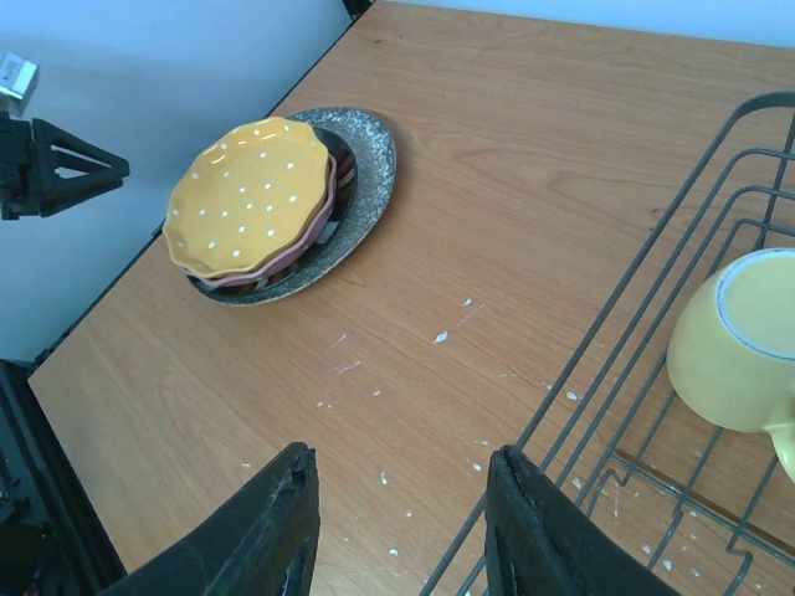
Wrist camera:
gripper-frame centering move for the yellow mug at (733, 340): 14.9 centimetres right / 4.6 centimetres down
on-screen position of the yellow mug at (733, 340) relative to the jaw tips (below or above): Above
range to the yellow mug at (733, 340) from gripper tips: 19.4 centimetres
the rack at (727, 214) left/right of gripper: Right
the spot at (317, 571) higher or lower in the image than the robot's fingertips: Lower
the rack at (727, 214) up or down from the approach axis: Down
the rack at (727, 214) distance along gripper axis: 29.0 centimetres
